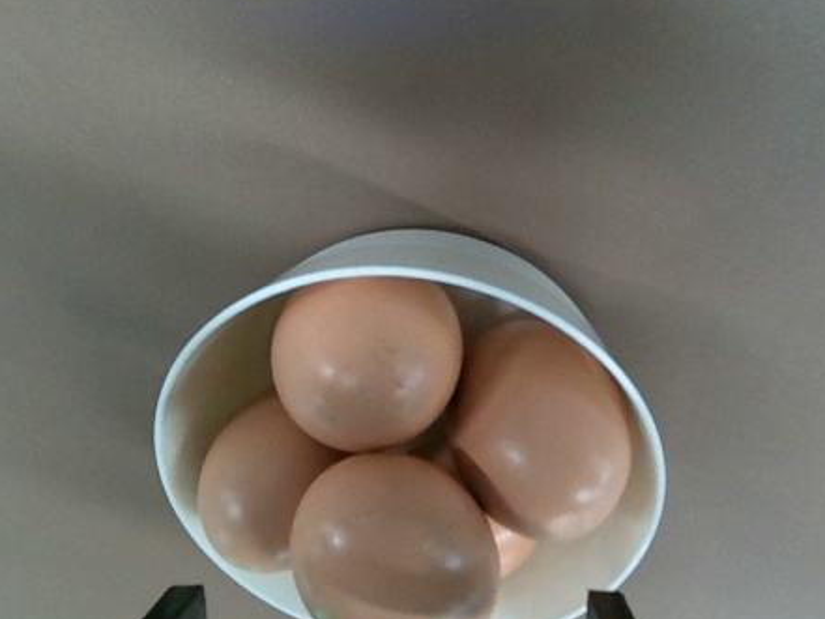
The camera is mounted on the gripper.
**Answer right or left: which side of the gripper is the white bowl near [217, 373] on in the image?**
left

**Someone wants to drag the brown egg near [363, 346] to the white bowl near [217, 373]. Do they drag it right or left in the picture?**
left

